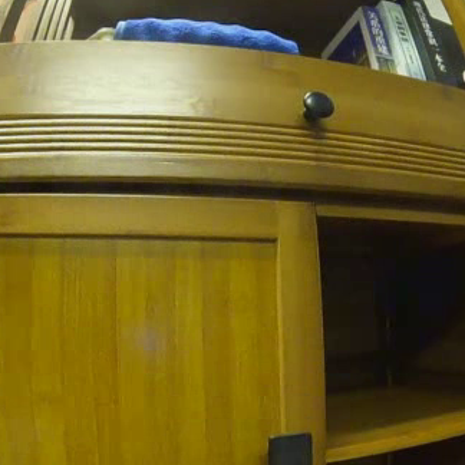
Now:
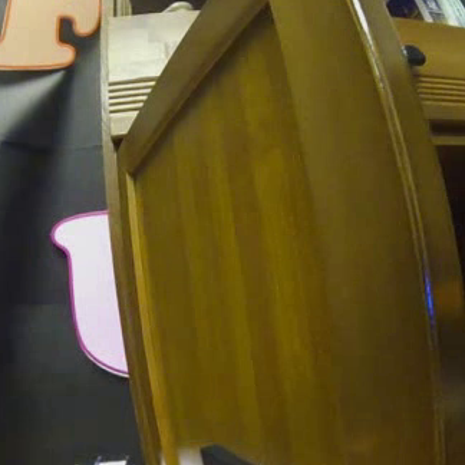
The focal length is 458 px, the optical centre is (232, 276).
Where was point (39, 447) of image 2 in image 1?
out of view
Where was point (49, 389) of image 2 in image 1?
out of view
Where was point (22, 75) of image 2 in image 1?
out of view
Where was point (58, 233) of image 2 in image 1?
out of view
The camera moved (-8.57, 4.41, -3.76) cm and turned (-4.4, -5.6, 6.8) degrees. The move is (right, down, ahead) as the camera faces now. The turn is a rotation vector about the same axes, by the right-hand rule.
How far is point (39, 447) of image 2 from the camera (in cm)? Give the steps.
In image 1: out of view, so can't triangulate
Depth ~ 58.1 cm
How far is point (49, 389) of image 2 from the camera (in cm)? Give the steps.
In image 1: out of view, so can't triangulate
Depth ~ 60.0 cm
